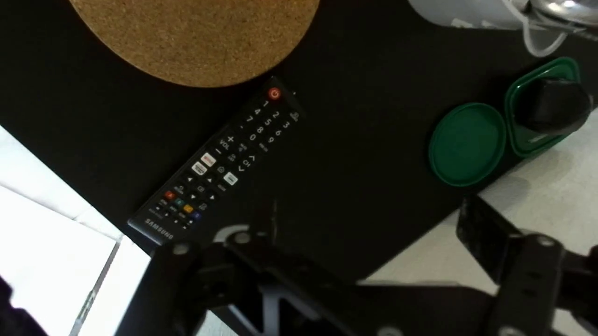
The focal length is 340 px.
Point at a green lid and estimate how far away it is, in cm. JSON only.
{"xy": [468, 141], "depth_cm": 34.4}
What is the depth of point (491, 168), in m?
0.356
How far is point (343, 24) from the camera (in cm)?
28.0
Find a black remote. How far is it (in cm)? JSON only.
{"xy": [210, 174], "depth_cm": 27.8}
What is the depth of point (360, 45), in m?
0.289
